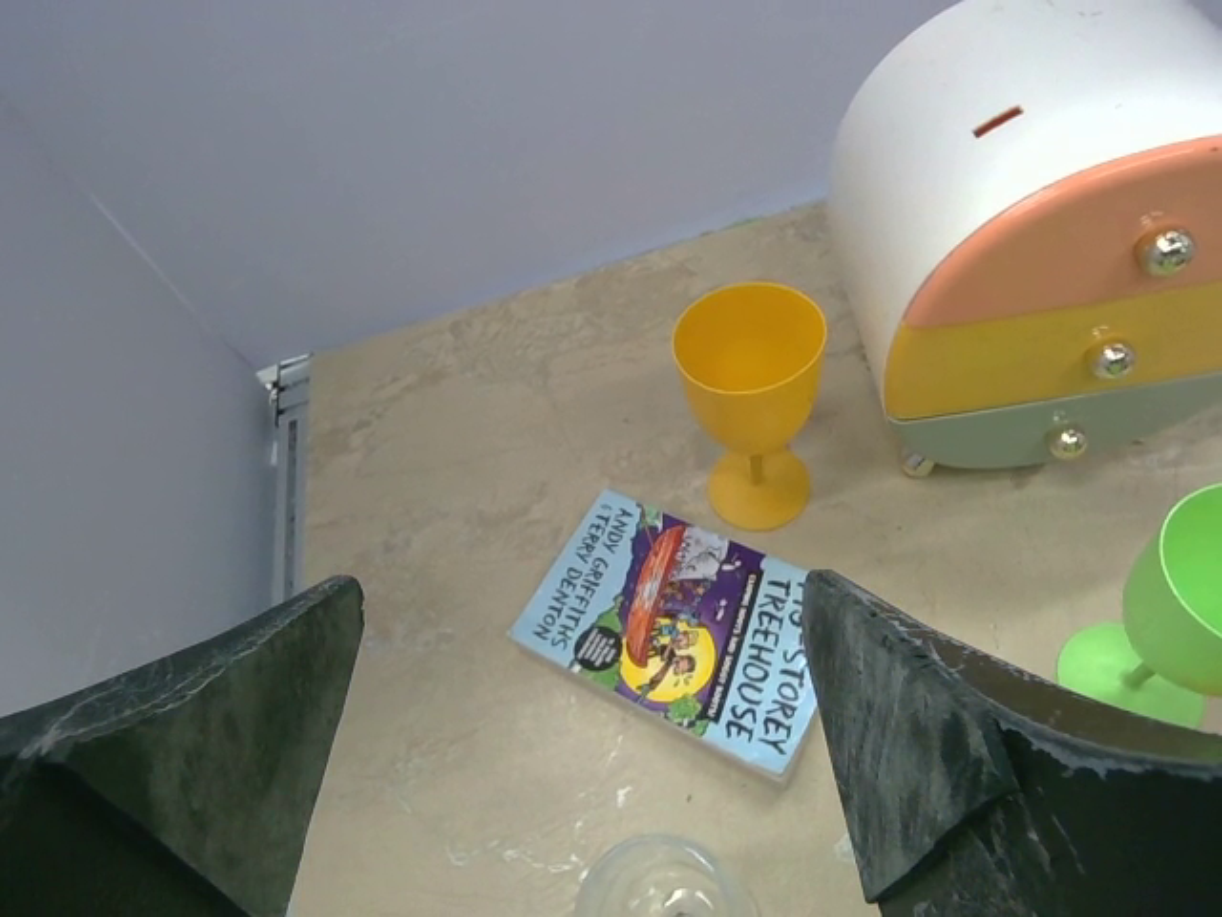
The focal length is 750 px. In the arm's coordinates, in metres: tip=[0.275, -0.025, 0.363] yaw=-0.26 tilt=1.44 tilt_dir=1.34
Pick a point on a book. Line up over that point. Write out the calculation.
Book: at (663, 612)
Where the gripper would land: (719, 845)
Gap right in the picture ≈ -0.023 m
Gap up in the picture ≈ 0.138 m
Picture right, in the arm's axes = (cos(yaw), sin(yaw)) = (cos(-0.26), sin(-0.26)) = (0.966, -0.257)
Picture up, in the arm's axes = (-sin(yaw), cos(yaw)) = (0.257, 0.966)
Move = gap right * picture right + gap up * picture up = -0.023 * (0.966, -0.257) + 0.138 * (0.257, 0.966) = (0.013, 0.139) m
New position = tip + move = (0.275, -0.025) + (0.013, 0.139) = (0.288, 0.114) m
Length of the move = sqrt(0.013^2 + 0.139^2) = 0.140 m
Lined up before moving (within 0.02 m)? 0.140 >= 0.02, so no
